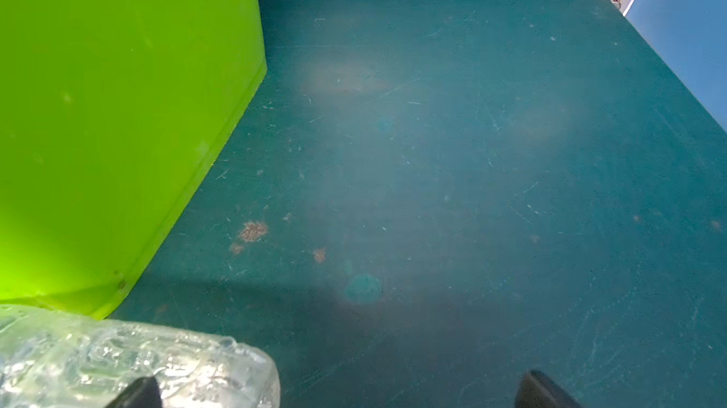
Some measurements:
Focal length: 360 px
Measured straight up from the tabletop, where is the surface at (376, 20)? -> About 0.0 cm.
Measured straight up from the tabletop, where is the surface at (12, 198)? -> About 8.2 cm.
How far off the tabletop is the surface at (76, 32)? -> About 11.2 cm.
